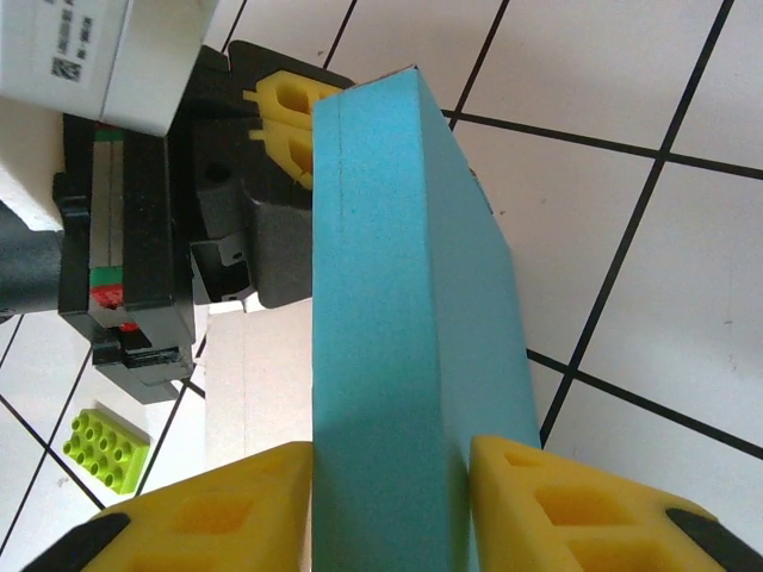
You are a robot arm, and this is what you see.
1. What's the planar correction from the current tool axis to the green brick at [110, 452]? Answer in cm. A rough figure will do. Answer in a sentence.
The in-plane displacement from the gripper axis to the green brick at [110, 452] amounts to 18 centimetres left and 15 centimetres down.
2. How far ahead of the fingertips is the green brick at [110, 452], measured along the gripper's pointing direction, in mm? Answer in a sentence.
The axial distance from the jaws to the green brick at [110, 452] is 151 millimetres.
